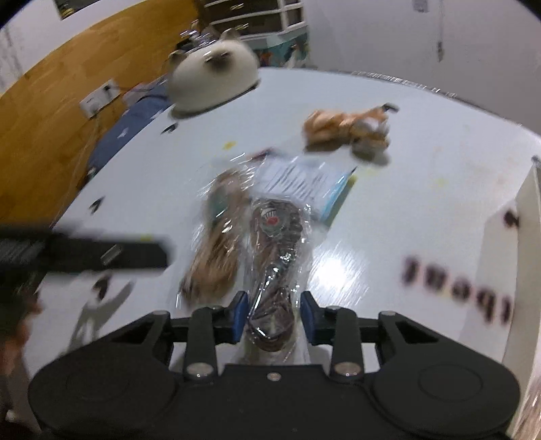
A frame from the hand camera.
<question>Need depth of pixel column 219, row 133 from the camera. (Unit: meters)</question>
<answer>0.34 m.</answer>
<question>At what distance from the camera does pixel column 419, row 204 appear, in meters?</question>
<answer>0.21 m.</answer>
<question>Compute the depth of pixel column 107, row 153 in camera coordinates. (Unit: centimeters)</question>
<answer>65 cm.</answer>
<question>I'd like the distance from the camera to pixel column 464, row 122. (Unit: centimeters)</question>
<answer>26 cm.</answer>
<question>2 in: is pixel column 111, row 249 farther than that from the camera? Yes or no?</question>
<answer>Yes.</answer>
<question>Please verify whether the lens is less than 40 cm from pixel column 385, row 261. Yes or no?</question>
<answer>Yes.</answer>
